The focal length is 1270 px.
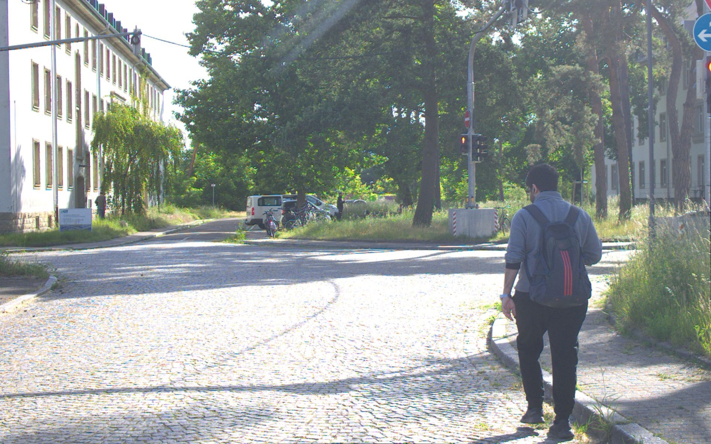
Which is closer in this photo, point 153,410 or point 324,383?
point 153,410

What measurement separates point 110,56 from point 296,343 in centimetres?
6481

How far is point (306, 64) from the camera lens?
57.9 meters

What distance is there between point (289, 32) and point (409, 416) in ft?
170

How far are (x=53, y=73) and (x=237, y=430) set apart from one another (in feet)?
171

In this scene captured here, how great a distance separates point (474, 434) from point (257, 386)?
8.41 feet

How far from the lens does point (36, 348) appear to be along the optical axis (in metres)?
13.4

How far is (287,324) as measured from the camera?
601 inches

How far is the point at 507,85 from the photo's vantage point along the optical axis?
142 feet

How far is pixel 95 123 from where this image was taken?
70.1 meters

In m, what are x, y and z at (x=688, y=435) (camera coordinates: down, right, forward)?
(1.33, 2.06, 7.78)

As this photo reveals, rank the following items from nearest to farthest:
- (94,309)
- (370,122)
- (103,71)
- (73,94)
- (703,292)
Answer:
(703,292), (94,309), (370,122), (73,94), (103,71)

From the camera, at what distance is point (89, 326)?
15788 mm

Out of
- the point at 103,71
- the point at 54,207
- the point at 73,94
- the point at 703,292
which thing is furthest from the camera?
the point at 103,71

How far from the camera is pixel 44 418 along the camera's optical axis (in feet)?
29.2

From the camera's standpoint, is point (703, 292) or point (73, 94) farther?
point (73, 94)

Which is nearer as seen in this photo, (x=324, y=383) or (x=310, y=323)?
(x=324, y=383)

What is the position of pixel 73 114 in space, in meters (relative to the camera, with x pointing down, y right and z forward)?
(-5.10, -13.92, 63.25)

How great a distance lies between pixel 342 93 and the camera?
48225 millimetres

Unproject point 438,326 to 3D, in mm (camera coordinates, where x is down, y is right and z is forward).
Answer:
(1328, 1047, 15540)

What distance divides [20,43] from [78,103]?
43.5ft

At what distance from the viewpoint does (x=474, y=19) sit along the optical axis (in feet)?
165

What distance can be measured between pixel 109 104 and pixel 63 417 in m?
68.1
